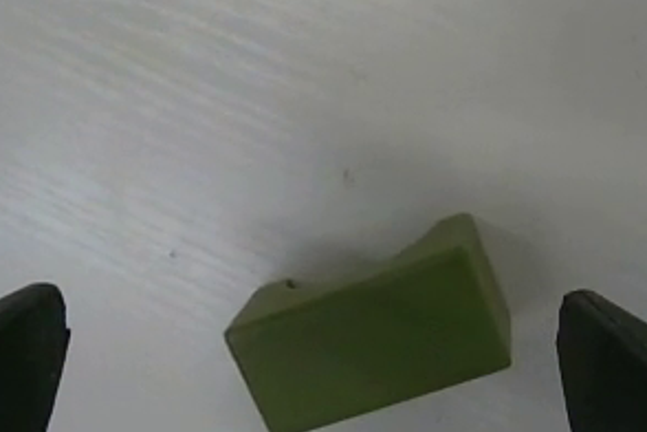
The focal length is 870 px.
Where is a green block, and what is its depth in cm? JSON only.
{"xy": [337, 351], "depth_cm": 19.3}
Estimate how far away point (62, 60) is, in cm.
21.9
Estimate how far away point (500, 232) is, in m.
0.21
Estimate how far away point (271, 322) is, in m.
0.19
